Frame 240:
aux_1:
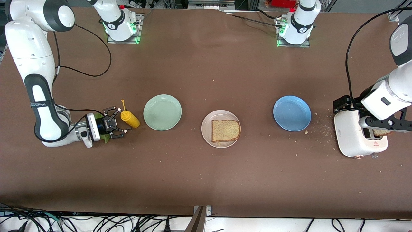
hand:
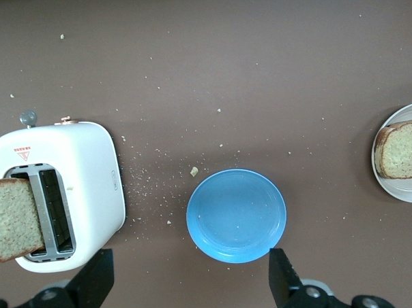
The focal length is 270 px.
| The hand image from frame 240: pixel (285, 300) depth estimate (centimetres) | 11.3 |
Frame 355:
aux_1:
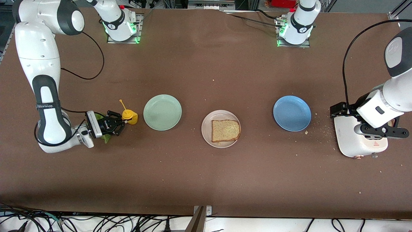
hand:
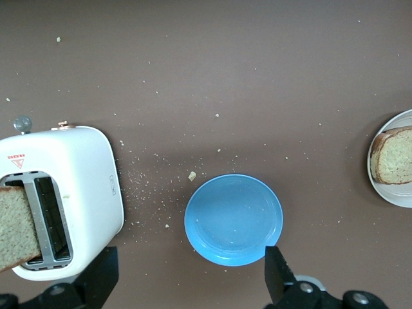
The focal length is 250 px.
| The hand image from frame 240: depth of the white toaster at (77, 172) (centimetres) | 38.4 |
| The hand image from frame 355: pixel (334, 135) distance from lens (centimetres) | 49.4 |
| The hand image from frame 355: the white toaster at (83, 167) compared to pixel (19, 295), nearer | white toaster at (83, 167) |
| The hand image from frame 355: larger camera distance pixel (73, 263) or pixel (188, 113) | pixel (188, 113) |
